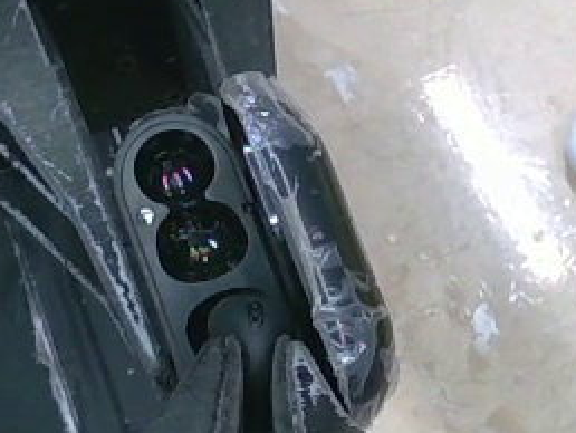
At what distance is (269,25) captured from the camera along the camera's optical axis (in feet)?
0.56

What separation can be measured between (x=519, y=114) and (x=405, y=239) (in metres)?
0.07

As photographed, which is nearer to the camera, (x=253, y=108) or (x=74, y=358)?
(x=253, y=108)

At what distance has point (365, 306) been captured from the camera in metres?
0.14

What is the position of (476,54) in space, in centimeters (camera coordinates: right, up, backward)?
(8.4, 7.2, -39.7)

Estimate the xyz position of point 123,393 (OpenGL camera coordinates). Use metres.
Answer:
(-0.070, -0.076, -0.373)

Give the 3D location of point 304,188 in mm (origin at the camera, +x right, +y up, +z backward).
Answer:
(3, 5, -145)

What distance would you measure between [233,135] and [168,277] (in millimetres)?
29

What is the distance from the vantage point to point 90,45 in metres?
0.20

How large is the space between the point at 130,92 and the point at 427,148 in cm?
20.6

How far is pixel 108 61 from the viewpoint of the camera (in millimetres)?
199

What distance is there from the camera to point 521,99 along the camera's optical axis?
0.38 meters

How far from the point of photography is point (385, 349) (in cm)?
14.5

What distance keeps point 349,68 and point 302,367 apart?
0.30 m

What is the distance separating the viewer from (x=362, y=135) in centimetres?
39.6

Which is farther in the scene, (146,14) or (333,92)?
(333,92)

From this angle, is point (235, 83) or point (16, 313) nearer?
point (235, 83)

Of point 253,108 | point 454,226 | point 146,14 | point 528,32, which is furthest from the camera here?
point 528,32

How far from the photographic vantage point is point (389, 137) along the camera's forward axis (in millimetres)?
392

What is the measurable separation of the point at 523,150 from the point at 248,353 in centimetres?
25.0

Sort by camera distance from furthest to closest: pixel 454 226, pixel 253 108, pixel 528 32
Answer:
1. pixel 528 32
2. pixel 454 226
3. pixel 253 108

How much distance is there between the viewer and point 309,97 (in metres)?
0.41

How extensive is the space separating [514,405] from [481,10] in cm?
17.9
